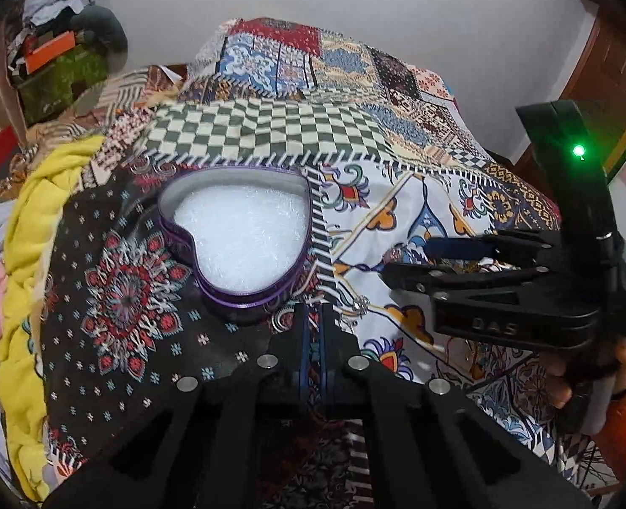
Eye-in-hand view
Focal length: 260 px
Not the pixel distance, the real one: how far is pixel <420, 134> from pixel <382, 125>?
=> Approx. 101 mm
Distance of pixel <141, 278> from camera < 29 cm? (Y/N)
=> Y
